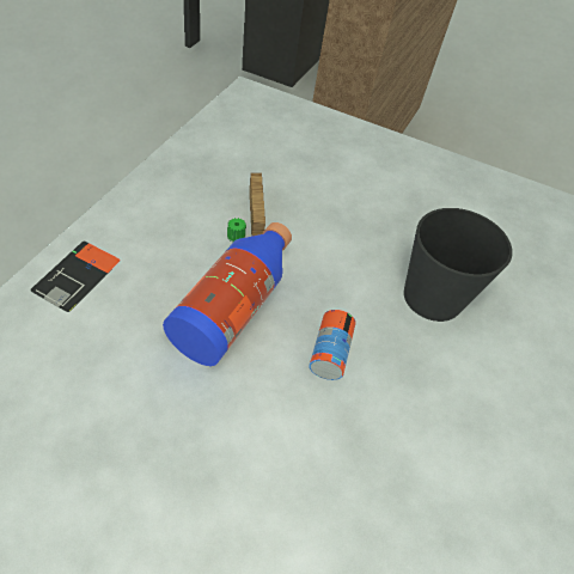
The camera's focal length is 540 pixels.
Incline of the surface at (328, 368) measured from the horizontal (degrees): 89°
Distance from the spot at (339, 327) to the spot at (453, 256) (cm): 16.3 cm
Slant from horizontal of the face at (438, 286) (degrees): 81°
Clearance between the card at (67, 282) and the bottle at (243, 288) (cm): 10.9 cm
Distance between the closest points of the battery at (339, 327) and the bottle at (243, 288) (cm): 5.6 cm
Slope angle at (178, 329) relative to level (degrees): 90°
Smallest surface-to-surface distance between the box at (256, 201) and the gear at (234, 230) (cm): 0.7 cm
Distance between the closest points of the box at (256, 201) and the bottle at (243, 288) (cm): 1.0 cm
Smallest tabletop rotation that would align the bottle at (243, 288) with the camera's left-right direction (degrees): 61°
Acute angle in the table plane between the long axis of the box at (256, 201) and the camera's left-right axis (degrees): 85°
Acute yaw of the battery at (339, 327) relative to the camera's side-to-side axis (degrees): 75°
